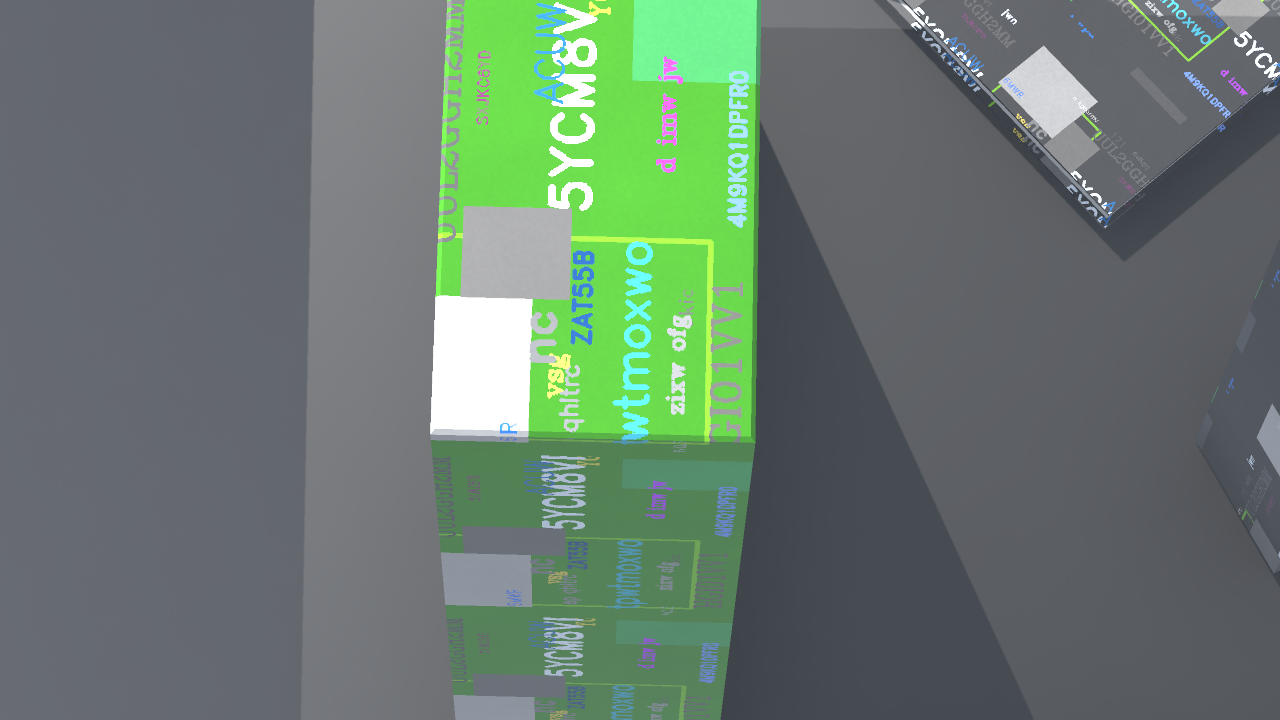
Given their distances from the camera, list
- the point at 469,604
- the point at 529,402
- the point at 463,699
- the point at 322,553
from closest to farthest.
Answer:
the point at 529,402 → the point at 469,604 → the point at 463,699 → the point at 322,553

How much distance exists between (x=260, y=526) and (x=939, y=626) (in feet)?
0.530

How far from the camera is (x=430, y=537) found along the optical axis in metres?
1.053

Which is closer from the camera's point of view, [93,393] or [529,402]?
[529,402]

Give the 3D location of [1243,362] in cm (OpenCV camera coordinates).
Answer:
(13.5, 0.1, 100.1)

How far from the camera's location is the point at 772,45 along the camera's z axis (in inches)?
43.20

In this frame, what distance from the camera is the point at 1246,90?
1.084 m

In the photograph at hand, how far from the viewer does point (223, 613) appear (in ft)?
3.432

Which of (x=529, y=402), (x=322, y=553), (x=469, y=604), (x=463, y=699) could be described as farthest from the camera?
(x=322, y=553)

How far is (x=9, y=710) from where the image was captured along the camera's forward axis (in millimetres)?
1038

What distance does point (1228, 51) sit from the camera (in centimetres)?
108.8

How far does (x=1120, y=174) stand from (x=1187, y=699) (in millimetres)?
129

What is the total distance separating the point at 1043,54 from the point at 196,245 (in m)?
0.211

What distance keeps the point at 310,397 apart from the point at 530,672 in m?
0.184

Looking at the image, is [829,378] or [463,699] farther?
[829,378]

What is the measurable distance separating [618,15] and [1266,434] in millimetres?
279

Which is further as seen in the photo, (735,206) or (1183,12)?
(1183,12)

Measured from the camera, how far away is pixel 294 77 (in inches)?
43.00

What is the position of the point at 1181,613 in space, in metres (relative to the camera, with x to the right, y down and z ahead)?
(0.127, 0.060, 1.050)

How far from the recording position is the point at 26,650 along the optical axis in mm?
1042

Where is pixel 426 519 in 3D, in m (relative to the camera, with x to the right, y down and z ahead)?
(-0.050, 0.038, 1.055)

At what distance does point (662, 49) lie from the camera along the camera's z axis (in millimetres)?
782

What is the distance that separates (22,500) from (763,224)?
0.622 feet
